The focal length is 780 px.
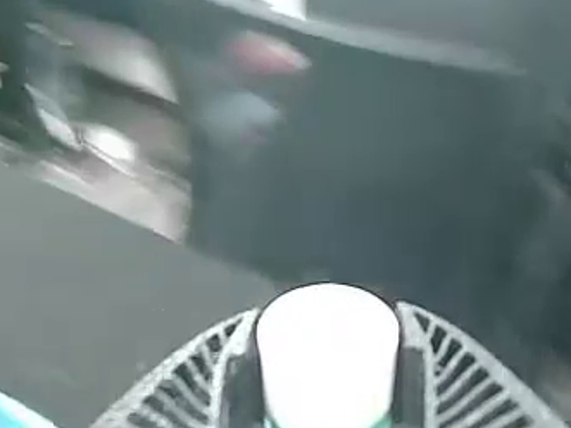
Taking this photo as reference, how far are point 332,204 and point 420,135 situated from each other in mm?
128

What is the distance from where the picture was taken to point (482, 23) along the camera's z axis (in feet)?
2.609

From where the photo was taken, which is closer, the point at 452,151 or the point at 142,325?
the point at 142,325

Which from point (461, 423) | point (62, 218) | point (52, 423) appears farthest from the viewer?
point (62, 218)

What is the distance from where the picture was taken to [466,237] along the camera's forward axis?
859 millimetres

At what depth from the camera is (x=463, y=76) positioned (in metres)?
0.749

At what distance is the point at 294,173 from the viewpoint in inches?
33.35

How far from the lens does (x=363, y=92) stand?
0.774m

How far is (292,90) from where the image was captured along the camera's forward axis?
80.9 cm

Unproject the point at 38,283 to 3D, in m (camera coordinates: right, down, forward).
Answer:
(-0.180, 0.051, 0.603)

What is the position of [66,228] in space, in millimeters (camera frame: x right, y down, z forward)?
(-179, 12, 669)

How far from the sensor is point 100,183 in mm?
2024

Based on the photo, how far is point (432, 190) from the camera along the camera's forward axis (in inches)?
32.35

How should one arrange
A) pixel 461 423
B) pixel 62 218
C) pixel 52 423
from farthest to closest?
1. pixel 62 218
2. pixel 52 423
3. pixel 461 423

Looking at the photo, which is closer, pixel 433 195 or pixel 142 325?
pixel 142 325

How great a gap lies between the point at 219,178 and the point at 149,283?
0.321 metres

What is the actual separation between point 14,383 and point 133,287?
118 mm

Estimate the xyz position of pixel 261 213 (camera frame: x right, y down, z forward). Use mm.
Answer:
(-27, -1, 889)

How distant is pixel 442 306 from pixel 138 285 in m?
0.424

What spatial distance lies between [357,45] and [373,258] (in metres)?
0.246

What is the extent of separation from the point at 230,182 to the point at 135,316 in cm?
35.0

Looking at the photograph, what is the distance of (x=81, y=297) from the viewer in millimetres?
590

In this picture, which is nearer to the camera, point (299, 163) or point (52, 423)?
point (52, 423)
